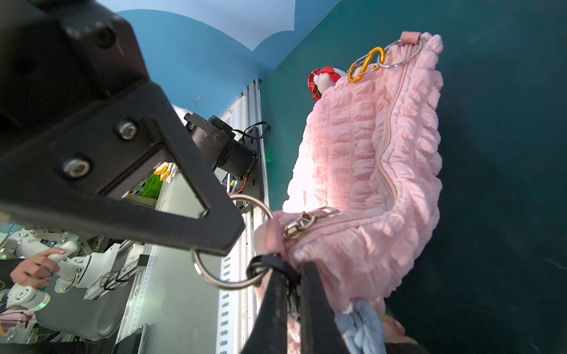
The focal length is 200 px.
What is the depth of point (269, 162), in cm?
41.0
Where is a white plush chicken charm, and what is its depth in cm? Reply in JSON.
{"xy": [323, 78], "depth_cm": 27.6}
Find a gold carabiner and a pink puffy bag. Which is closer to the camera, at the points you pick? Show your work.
Gold carabiner: pixel (357, 79), depth ≈ 22.6 cm
Pink puffy bag: pixel (367, 168), depth ≈ 17.6 cm
Comparison: 17.6 < 22.6
Closer: pink puffy bag
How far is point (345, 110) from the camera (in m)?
0.223
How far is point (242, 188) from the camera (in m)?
0.415
